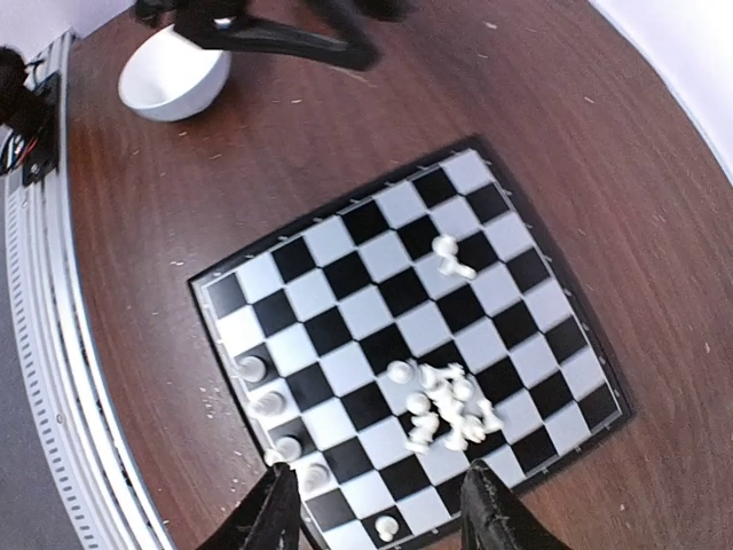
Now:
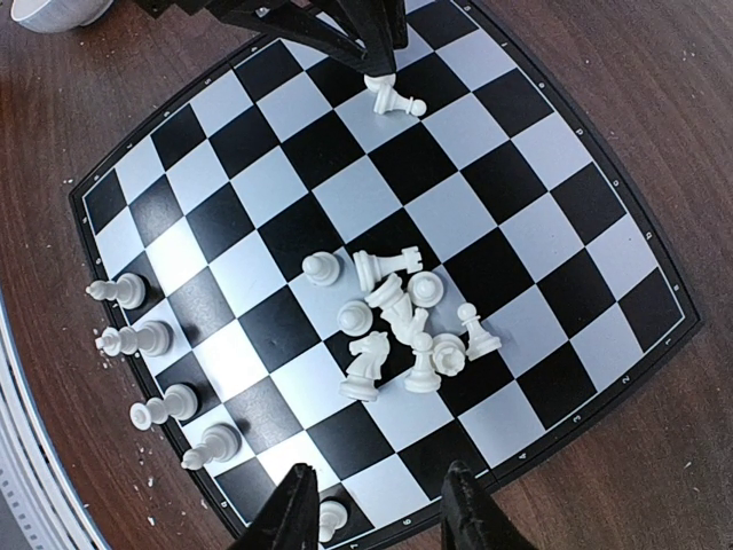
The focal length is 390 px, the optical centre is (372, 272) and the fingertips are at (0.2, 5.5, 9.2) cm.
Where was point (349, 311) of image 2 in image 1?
[416, 399]
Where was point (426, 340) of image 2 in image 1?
[460, 420]
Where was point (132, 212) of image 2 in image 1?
[253, 310]
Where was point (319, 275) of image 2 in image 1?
[399, 377]
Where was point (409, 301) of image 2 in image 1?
[452, 396]
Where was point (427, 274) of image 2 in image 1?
[465, 381]
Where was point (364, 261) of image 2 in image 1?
[427, 371]
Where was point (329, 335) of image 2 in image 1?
[401, 413]
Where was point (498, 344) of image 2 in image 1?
[503, 425]
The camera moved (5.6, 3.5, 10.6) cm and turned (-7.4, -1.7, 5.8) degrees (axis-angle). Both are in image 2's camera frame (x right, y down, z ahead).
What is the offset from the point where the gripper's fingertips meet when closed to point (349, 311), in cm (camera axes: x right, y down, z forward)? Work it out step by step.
Same point in image 1: (416, 399)
Lens distortion: small
Without the rotation = (416, 399) rotated by (7.4, 1.7, -5.8) degrees = (436, 340)
Disparity in x = 436 - 349 = 87 px
Pixels from centre = 436 - 372 = 64 px
Depth = (focal length · move right - pixels from centre · move ahead) / disparity = (390 · 5.6 - 64 · 10.6) / 87 = (2184 - 678.4) / 87 = 1505.6 / 87 = 17.3 cm
Right of the camera = (x - centre x) · depth / focal length = (349 - 372) · 17.3 / 390 = -1.0 cm
Down from the camera = (y - centre y) · depth / focal length = (311 - 272) · 17.3 / 390 = 1.7 cm
From the fingertips = (right, down, depth) - fingertips = (-1.0, 1.7, 17.3) - (0.2, 5.5, 9.2) = (-1.2, -3.8, 8.1) cm
Between the fingers? no
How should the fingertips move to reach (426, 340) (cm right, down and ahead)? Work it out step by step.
Same point in image 1: (460, 420)
Lens distortion: too large to triangulate
Depth by eye ≈ 16.1 cm
Right of the camera = (x - centre x) · depth / focal length = (426 - 372) · 16.1 / 390 = 2.2 cm
Down from the camera = (y - centre y) · depth / focal length = (340 - 272) · 16.1 / 390 = 2.8 cm
From the fingertips = (right, down, depth) - fingertips = (2.2, 2.8, 16.1) - (0.2, 5.5, 9.2) = (2.0, -2.7, 6.9) cm
Between the fingers? no
